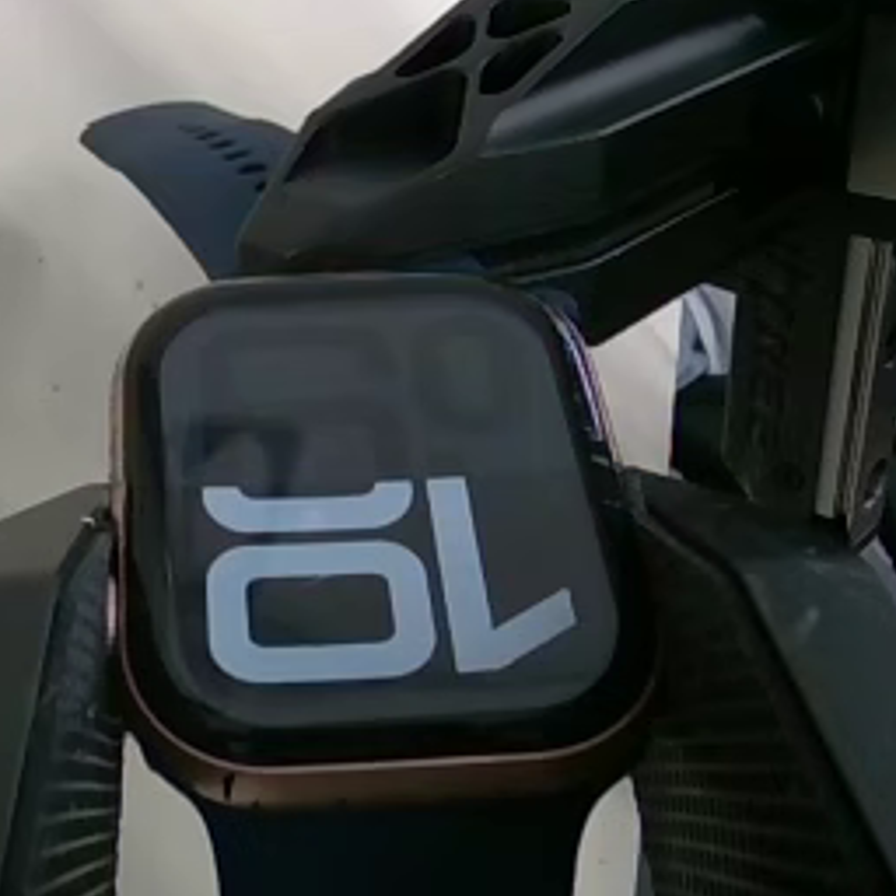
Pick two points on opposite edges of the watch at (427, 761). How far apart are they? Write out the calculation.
Actual size ~ 2.9 cm
Opposite edges: (152, 761), (628, 761)
Size in the image = 628 - 152 = 476 px
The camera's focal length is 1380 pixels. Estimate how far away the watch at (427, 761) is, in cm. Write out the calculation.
Depth = focal length * actual size / size in the image = 1380 * 2.9 / 476 = 8.4 cm
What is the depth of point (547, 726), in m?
0.081
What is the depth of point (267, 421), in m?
0.097
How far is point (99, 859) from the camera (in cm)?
8.1
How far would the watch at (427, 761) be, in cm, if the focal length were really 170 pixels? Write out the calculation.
Depth = focal length * actual size / size in the image = 170 * 2.9 / 476 = 1.0 cm
